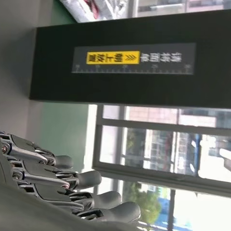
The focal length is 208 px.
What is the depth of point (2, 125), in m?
0.35
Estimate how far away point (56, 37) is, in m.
0.40
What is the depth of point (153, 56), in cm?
33.0
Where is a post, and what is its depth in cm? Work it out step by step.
Location: (161, 62)
Edge pixels: (164, 15), (164, 106)
Apparent size = 106 - 15 = 91 px
True size ≈ 14.5 cm
Depth = focal length · true size / apparent size = 208 · 14.5 / 91 = 33.1 cm
